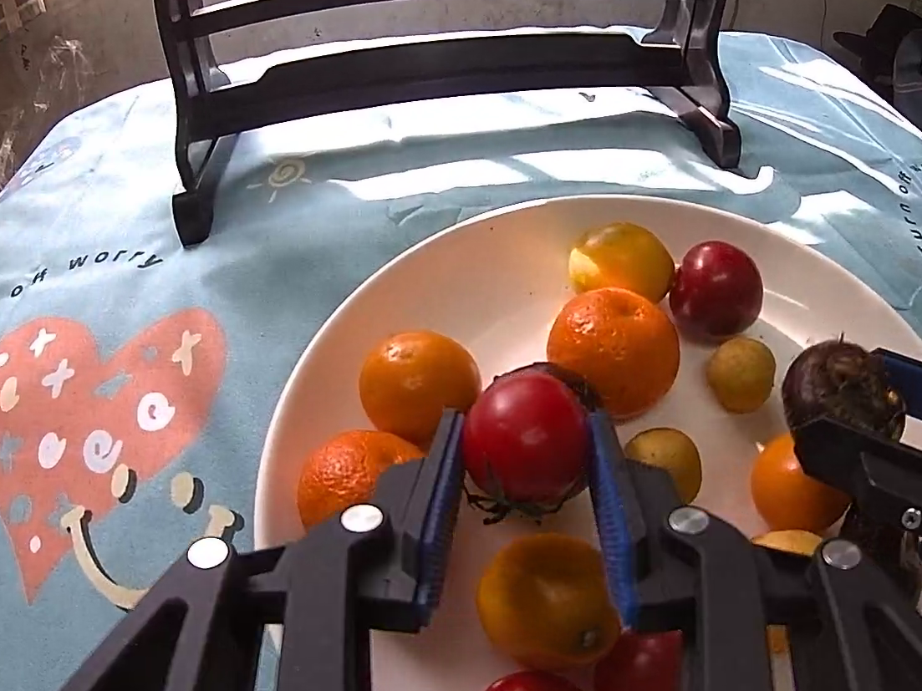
Select right or left: which side of the matt printed cloth at (x=105, y=231) is the red tomato at (x=525, y=435) on in the image?
A. left
B. right
-> B.
Select farther or closer: relative to the camera, which way must the matt printed cloth at (x=105, y=231) move to reach the red tomato at (x=525, y=435)?
A. farther
B. closer
-> B.
To get to the red tomato at (x=525, y=435), does the matt printed cloth at (x=105, y=231) need to travel up or down in the frame?
A. up
B. down
-> B.
Is the red tomato at (x=525, y=435) thinner than 2 inches across?
A. Yes
B. No
-> A.
